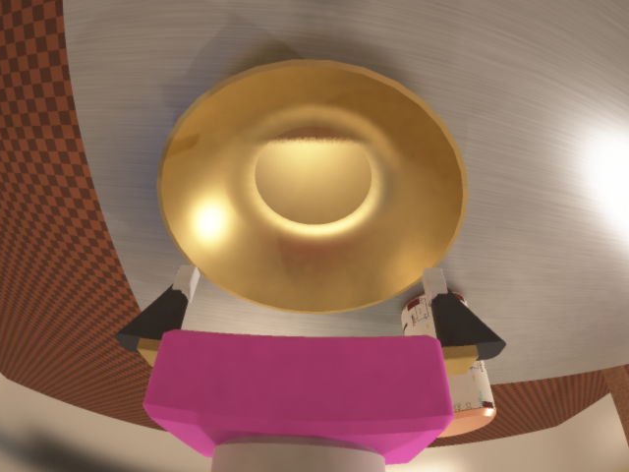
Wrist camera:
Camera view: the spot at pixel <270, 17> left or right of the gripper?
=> Left.
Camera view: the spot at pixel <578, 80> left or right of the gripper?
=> Right.
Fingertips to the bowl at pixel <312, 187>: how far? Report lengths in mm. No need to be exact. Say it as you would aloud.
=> Eighty-one millimetres.
